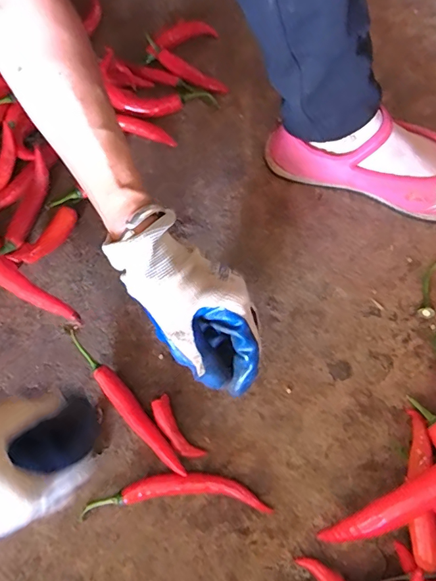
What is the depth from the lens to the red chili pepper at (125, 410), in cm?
39.3
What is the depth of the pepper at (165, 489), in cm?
36.6
